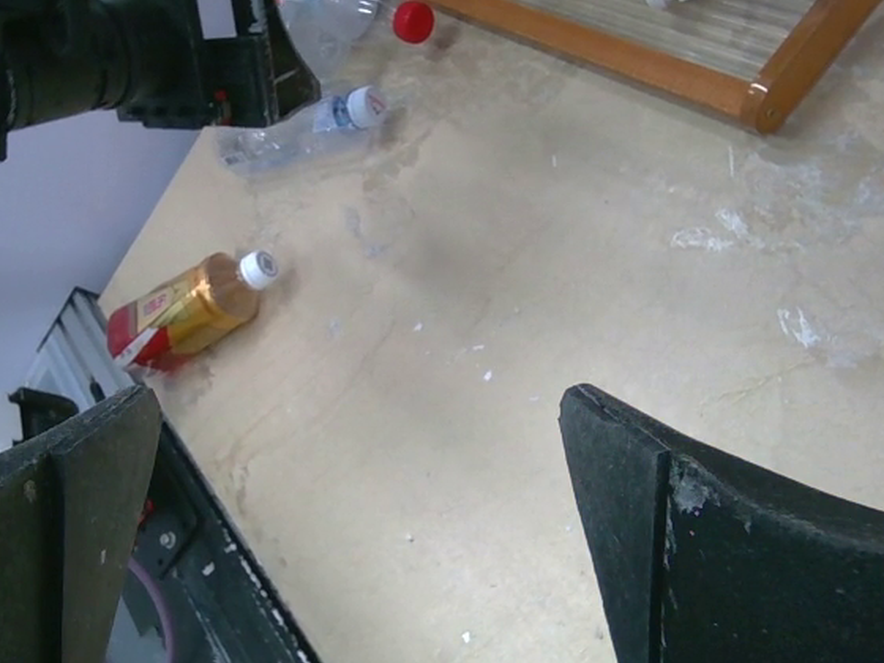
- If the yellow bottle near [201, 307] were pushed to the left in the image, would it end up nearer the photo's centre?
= no
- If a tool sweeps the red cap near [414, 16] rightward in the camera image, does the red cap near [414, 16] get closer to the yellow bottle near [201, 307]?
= no
